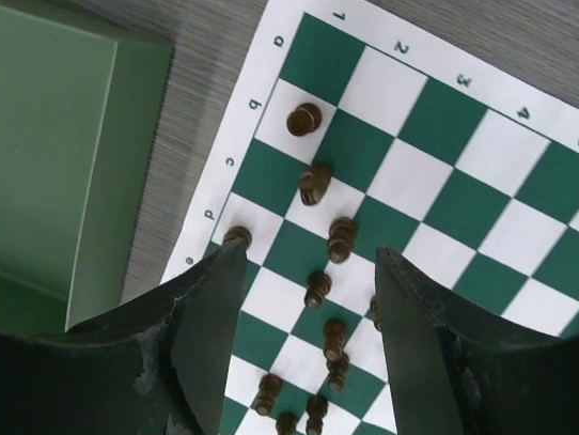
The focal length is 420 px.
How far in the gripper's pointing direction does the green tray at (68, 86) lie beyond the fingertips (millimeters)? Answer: about 131 millimetres
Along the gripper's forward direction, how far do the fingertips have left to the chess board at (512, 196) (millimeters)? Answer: about 72 millimetres
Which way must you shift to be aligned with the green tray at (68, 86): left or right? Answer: left
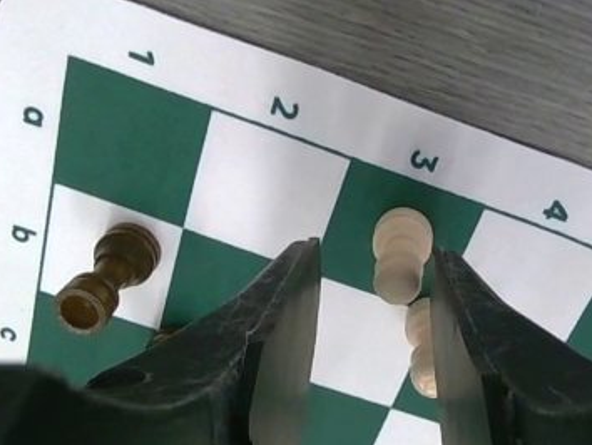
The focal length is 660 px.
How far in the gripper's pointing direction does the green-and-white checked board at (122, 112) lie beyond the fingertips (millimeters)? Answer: about 38 millimetres
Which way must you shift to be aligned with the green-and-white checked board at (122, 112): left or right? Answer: left
